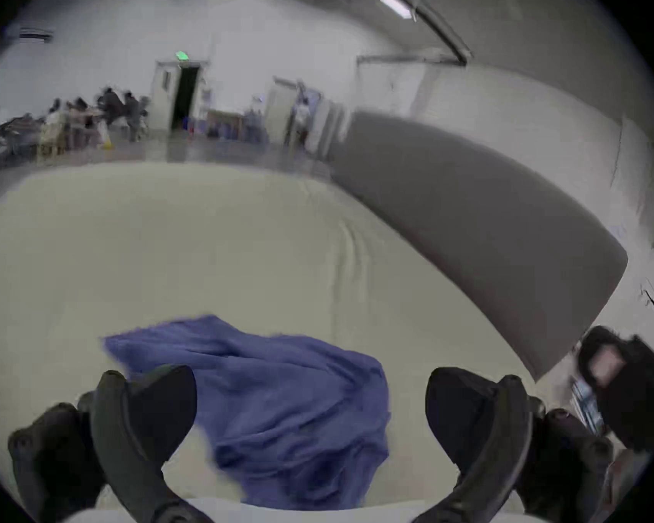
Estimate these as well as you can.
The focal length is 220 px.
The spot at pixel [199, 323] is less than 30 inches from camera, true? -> yes
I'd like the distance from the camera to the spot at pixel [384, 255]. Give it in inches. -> 28.2 inches
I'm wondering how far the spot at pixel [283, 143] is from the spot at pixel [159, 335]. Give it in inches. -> 302.6 inches
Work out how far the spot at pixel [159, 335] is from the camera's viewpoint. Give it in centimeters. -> 23.8 centimeters
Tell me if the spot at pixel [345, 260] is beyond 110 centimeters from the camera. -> no
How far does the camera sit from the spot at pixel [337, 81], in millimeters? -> 5830 millimeters
